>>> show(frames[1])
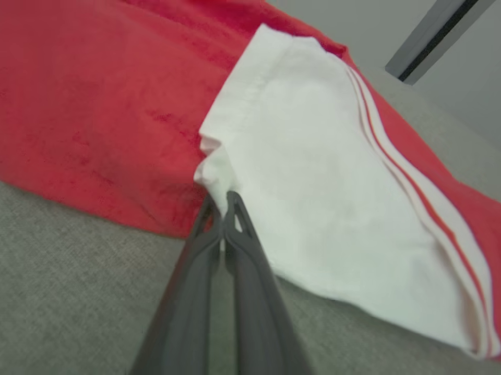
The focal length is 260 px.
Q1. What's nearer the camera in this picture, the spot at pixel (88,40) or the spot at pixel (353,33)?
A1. The spot at pixel (88,40)

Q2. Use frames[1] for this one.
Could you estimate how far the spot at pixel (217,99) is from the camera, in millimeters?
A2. About 115 millimetres

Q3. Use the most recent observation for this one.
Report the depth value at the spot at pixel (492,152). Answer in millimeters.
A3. About 259 millimetres

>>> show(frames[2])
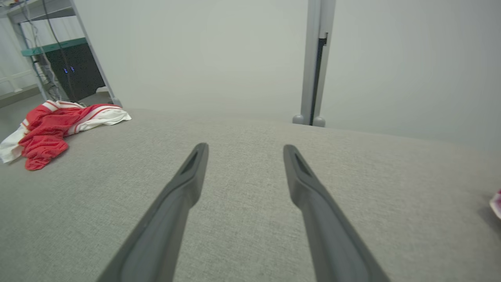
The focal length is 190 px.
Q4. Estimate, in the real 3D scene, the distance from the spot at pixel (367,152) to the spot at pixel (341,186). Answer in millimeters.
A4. About 102 millimetres

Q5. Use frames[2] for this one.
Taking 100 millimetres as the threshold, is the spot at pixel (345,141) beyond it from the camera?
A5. Yep

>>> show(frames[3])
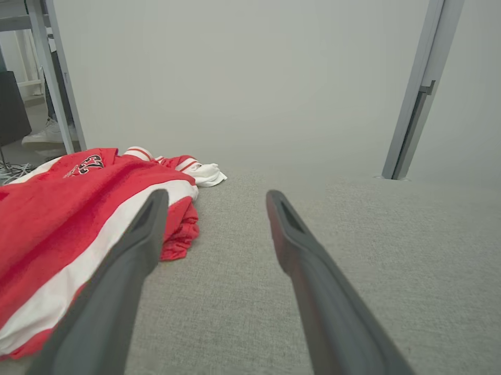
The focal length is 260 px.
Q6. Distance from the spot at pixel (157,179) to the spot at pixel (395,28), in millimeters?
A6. About 637 millimetres

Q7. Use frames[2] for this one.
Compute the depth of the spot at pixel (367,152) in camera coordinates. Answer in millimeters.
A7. About 300 millimetres

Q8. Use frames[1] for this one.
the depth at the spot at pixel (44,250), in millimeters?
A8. About 96 millimetres

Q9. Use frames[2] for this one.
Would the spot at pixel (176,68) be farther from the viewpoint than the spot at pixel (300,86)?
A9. Yep

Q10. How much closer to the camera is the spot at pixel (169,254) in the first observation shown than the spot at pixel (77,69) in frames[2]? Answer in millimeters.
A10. 1663 millimetres

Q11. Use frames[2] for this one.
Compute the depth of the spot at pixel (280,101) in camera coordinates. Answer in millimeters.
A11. About 671 millimetres

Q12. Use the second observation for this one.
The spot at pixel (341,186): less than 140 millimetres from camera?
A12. Nope

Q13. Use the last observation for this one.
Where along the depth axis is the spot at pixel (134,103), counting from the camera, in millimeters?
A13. About 760 millimetres

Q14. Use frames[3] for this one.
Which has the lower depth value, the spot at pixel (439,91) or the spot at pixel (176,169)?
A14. The spot at pixel (176,169)

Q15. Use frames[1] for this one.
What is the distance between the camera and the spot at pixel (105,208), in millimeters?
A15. About 104 millimetres

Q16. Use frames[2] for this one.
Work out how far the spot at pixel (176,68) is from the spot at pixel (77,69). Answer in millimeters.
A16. About 1736 millimetres

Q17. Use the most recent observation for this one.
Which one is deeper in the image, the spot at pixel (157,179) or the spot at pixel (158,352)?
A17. The spot at pixel (157,179)

